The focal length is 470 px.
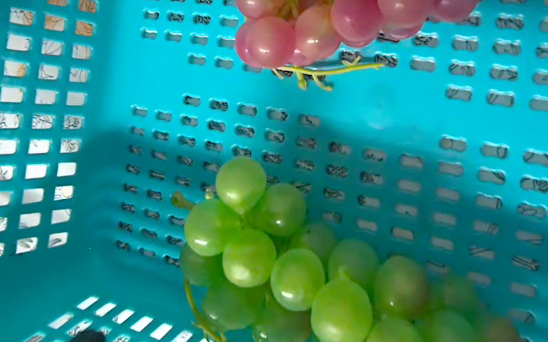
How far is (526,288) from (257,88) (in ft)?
0.432

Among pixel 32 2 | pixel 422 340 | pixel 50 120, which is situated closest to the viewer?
pixel 422 340

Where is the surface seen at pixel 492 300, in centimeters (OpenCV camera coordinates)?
(8.2, 4.4, 17.6)

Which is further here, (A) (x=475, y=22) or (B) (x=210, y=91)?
(B) (x=210, y=91)

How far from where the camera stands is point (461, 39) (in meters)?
0.171

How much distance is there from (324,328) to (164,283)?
4.03 inches

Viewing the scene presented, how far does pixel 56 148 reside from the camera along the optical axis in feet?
0.787

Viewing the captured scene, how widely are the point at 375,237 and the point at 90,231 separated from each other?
0.486ft

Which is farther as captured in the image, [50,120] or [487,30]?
[50,120]

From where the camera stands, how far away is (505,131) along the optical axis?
0.549 feet

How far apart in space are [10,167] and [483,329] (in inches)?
8.10

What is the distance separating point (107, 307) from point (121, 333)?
21 millimetres

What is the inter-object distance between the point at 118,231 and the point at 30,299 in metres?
0.044

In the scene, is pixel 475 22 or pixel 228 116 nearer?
pixel 475 22

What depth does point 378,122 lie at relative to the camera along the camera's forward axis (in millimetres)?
188

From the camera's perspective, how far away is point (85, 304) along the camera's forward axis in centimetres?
24.6

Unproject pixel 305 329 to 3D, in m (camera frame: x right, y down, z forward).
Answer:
(0.014, 0.055, 0.190)

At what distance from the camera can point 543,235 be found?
0.166m

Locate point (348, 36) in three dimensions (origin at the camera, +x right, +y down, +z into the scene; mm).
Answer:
(28, -46, 166)

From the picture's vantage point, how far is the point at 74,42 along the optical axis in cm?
23.3

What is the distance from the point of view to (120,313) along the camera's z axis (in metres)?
0.242

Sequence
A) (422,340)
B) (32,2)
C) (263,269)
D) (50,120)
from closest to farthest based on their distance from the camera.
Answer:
(422,340) < (263,269) < (32,2) < (50,120)

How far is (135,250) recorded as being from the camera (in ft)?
0.823
